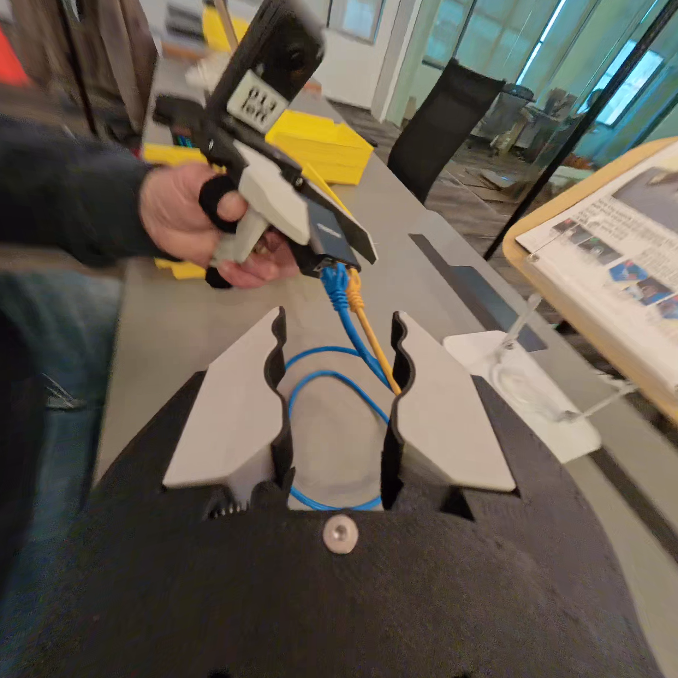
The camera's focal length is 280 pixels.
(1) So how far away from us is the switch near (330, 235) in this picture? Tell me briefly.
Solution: About 18.4 cm.
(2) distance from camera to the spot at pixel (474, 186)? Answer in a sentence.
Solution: The depth is 351.7 cm.
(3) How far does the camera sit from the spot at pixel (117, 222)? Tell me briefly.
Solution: Roughly 25.1 cm from the viewpoint.
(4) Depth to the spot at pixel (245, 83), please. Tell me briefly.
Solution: About 20.4 cm.
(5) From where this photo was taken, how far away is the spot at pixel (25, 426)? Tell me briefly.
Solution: Around 25.5 cm.
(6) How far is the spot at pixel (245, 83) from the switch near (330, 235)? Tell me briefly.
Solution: About 13.3 cm.
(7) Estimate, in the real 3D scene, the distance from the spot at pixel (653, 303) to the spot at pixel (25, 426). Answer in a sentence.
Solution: I'd say 61.8 cm.
